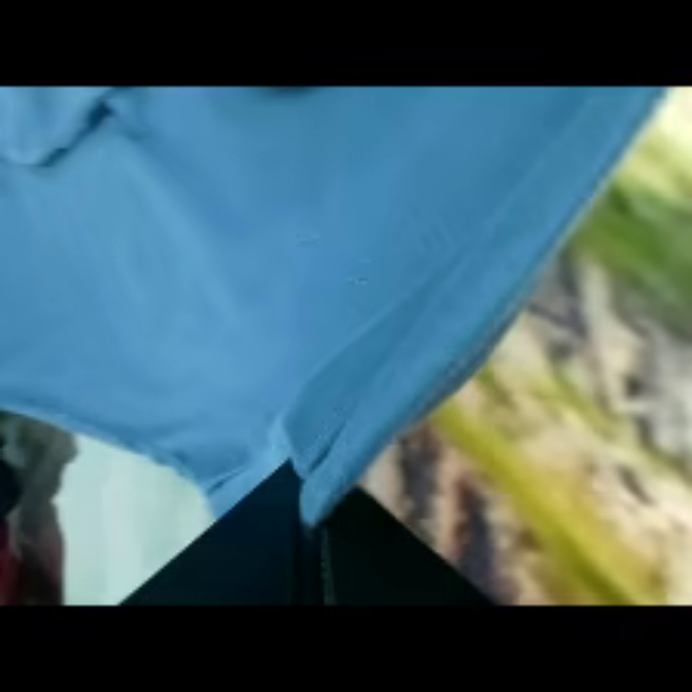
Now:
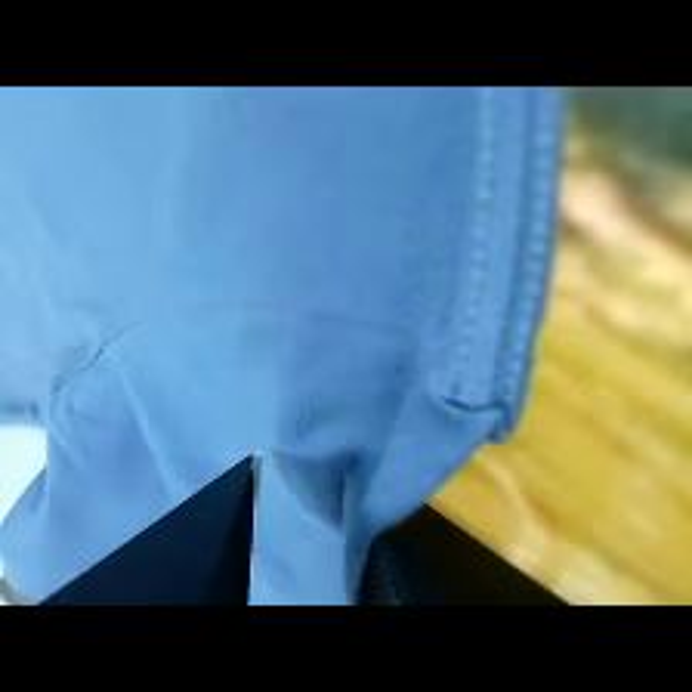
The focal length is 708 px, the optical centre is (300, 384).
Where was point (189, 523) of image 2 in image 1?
on the gripper
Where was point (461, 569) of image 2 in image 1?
on the gripper
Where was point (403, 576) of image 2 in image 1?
on the gripper
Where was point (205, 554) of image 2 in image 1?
on the gripper
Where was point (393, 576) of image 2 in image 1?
on the gripper
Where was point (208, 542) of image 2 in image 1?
on the gripper
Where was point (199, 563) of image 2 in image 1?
on the gripper
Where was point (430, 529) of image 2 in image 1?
on the gripper
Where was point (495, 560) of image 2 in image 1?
on the gripper
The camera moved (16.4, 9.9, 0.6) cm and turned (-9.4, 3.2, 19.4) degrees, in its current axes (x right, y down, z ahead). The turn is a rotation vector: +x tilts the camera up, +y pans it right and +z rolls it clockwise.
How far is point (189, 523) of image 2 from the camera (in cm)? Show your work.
Match in image 1: it moves with the camera, so can't triangulate
Depth ~ 12.6 cm
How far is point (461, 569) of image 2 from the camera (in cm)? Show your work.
Match in image 1: it moves with the camera, so can't triangulate
Depth ~ 11.0 cm
